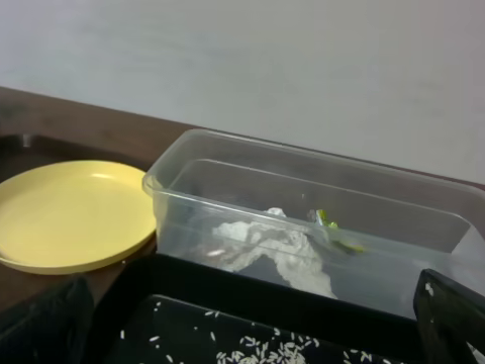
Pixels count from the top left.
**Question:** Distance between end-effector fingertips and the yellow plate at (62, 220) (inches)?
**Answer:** 12.5

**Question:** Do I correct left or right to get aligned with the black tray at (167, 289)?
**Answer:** left

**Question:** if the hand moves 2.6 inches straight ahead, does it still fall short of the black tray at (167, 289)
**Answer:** Yes

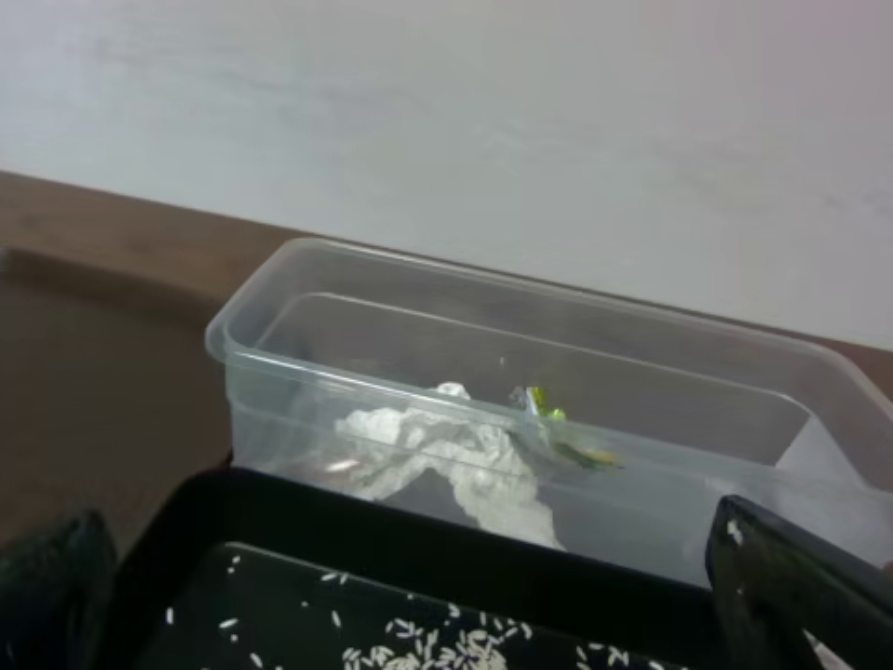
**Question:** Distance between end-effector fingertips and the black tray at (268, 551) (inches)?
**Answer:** 8.2

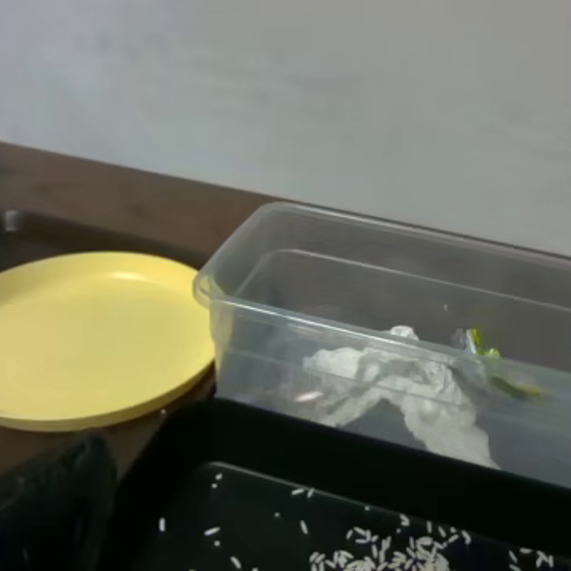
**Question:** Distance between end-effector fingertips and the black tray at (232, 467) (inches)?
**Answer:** 8.3

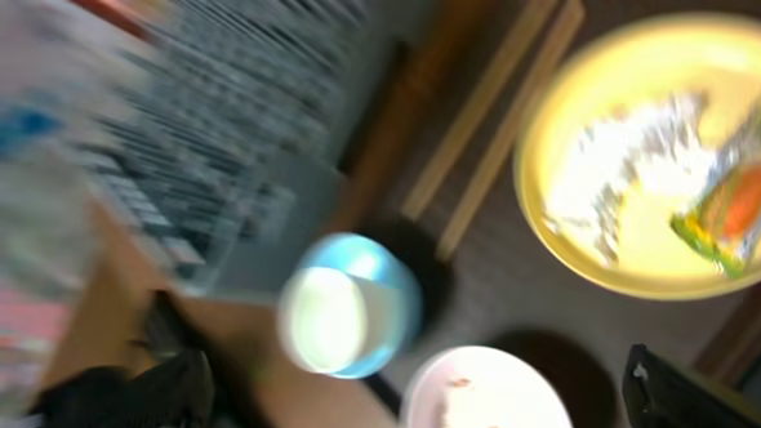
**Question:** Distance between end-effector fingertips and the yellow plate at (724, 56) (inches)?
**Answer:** 12.1

